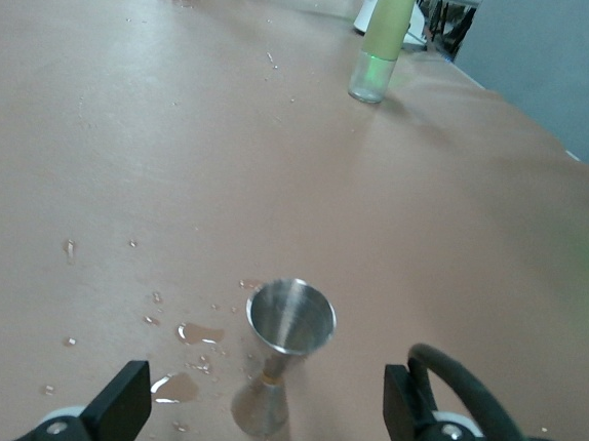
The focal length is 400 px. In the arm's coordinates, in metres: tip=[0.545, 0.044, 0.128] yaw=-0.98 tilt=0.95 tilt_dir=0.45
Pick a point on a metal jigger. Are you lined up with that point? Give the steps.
Metal jigger: at (290, 316)
Going straight down, the gripper lands: below the image
Offset right in the image ~ 0.017 m
Offset up in the image ~ 0.062 m
Image right, in the arm's axes = (cos(yaw), sin(yaw)) = (cos(-0.98), sin(-0.98)) = (0.557, -0.830)
Image up, in the arm's axes = (-sin(yaw), cos(yaw)) = (0.830, 0.557)
Move = offset right * image right + offset up * image up = 0.017 * (0.557, -0.830) + 0.062 * (0.830, 0.557) = (0.061, 0.020) m
Target = tip + move = (0.545, 0.044) + (0.061, 0.020) = (0.606, 0.064) m
Distance to move = sqrt(0.061**2 + 0.020**2) = 0.064 m
Lined up (within 0.02 m)? 0.064 >= 0.02, so no
